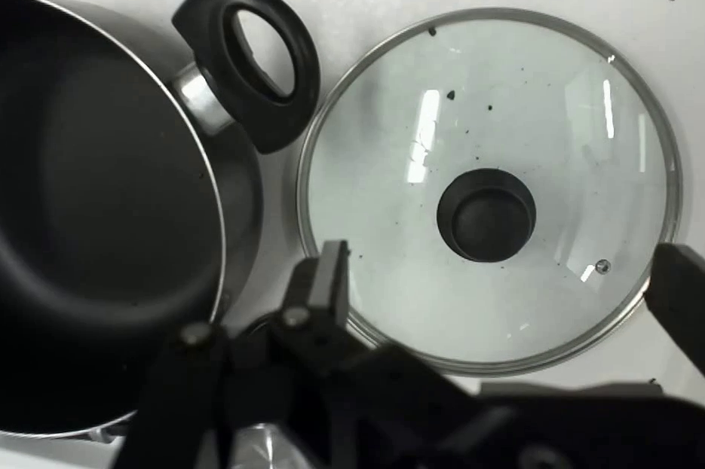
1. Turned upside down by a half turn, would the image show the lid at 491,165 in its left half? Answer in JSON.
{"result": "yes"}
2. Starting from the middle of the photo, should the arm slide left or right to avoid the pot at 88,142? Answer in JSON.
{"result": "right"}
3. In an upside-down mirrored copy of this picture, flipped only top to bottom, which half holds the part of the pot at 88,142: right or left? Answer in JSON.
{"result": "left"}
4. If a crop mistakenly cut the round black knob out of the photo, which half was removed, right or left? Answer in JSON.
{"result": "right"}
